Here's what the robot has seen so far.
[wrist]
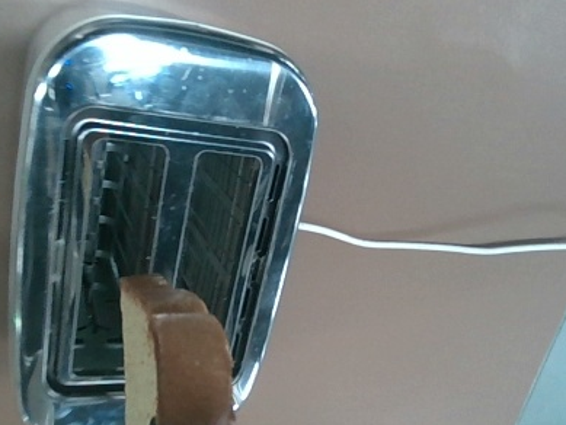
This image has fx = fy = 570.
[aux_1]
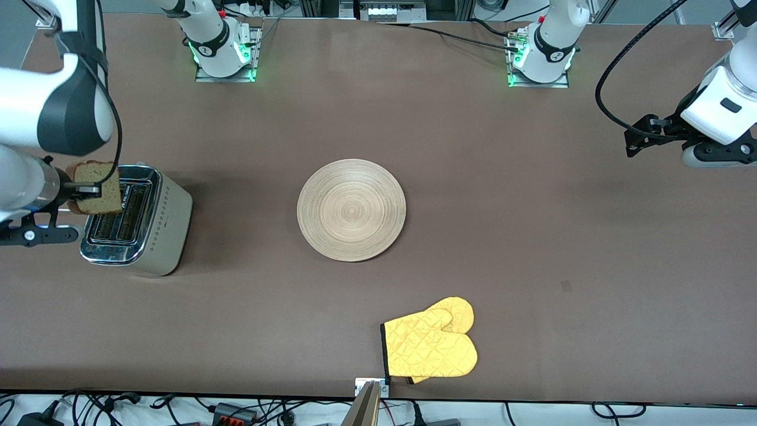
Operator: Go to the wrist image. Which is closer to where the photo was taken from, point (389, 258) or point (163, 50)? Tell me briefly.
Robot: That's point (163, 50).
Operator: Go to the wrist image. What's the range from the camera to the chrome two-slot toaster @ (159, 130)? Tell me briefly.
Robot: Depth: 27.6 centimeters.
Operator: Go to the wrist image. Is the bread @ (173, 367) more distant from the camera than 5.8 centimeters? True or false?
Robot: true
